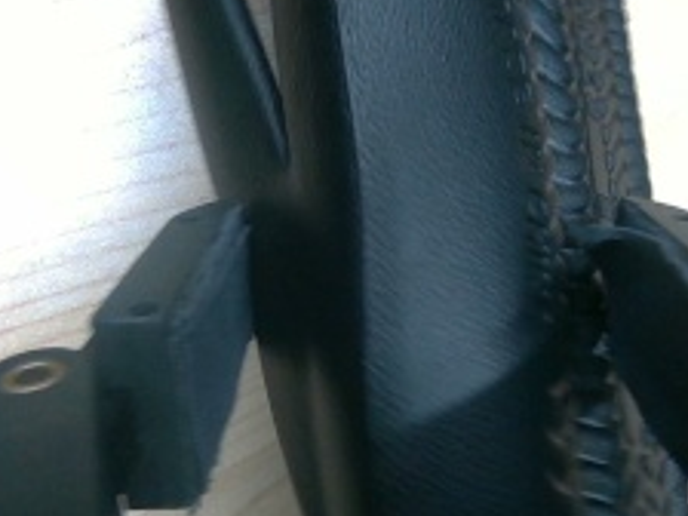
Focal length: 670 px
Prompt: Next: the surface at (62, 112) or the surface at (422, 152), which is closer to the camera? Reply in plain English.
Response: In this photo, of the surface at (62, 112) and the surface at (422, 152), the one closer to the camera is the surface at (422, 152).

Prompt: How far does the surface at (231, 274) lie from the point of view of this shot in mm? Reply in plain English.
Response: The z-distance from the camera to the surface at (231, 274) is 97 millimeters.

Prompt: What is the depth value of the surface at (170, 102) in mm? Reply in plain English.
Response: Seen from the camera, the surface at (170, 102) lies at a depth of 158 millimeters.

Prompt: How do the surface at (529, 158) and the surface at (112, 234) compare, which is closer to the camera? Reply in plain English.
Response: Between the surface at (529, 158) and the surface at (112, 234), the one more in the foreground is the surface at (529, 158).

